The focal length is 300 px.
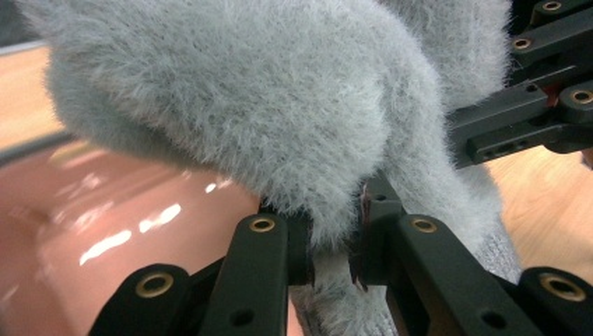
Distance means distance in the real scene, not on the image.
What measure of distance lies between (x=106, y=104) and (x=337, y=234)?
77mm

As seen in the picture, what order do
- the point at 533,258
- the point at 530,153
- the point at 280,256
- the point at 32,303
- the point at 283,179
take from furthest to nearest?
the point at 530,153
the point at 533,258
the point at 32,303
the point at 283,179
the point at 280,256

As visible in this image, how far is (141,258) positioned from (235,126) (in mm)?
233

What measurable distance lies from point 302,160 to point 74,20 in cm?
6.7

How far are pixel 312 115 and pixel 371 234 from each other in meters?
0.039

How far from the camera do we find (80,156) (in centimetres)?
26.9

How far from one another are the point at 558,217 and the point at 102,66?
1.765ft

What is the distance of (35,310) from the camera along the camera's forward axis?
0.741 ft

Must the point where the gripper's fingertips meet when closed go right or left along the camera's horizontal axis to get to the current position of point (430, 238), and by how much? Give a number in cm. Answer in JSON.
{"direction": "right", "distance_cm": 2.0}

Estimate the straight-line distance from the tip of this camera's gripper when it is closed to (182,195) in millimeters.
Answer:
219

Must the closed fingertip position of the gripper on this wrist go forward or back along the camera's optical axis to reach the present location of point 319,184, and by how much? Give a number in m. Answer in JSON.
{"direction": "back", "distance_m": 0.028}

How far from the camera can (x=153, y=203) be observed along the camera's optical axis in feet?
0.935

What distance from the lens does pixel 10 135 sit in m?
0.275

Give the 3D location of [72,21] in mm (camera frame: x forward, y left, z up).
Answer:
(74, 55, 36)

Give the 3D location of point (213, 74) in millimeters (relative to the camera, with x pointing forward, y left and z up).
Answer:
(80, 22, 25)

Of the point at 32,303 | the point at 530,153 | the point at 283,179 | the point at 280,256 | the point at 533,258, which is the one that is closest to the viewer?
the point at 280,256

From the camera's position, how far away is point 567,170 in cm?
46.0

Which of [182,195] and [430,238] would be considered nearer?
[430,238]

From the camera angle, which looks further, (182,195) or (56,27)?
(182,195)

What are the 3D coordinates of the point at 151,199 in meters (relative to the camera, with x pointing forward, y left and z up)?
(0.286, 0.137, -0.029)

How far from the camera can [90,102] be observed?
0.087m

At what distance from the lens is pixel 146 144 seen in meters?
0.095

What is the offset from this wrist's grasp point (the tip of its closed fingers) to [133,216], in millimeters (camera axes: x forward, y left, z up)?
(162, 158, -36)

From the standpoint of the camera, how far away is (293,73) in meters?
0.098

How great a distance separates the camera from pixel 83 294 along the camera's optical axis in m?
0.240

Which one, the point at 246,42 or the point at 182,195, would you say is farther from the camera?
the point at 182,195

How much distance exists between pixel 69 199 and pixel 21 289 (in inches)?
2.93
